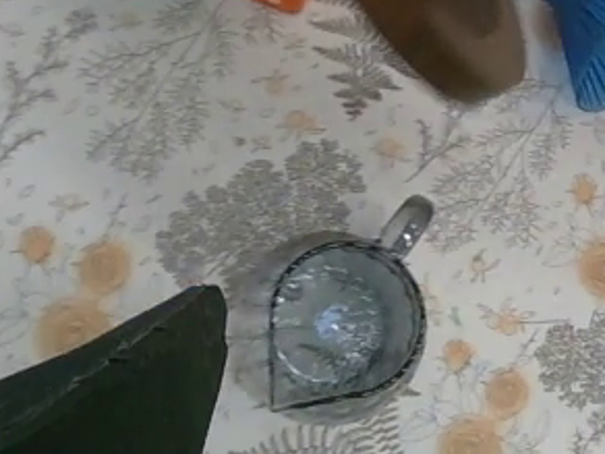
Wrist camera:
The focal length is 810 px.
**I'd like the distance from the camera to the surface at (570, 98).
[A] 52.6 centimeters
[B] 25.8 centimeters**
A

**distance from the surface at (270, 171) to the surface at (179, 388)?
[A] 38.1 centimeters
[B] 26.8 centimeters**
A

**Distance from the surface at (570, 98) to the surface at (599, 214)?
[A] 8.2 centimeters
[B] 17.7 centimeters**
A

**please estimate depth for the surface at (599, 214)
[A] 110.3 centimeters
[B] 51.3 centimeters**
B

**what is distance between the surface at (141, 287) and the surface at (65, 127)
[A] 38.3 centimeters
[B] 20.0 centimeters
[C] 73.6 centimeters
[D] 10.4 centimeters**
D

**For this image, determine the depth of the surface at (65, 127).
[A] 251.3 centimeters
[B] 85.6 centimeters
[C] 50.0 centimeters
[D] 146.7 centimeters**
C

